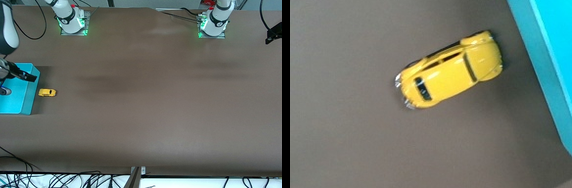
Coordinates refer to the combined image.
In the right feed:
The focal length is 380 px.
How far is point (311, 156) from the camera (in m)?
0.41
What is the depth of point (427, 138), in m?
0.43
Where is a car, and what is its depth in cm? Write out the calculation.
Location: (451, 71)
Edges: (401, 94), (499, 49)
Span in pixels = √((499 - 401)² + (94 - 49)²) = 108 px
True span ≈ 10.8 cm
Depth = focal length × true span / span in pixels = 380 × 10.8 / 108 = 38.0 cm
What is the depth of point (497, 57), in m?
0.38
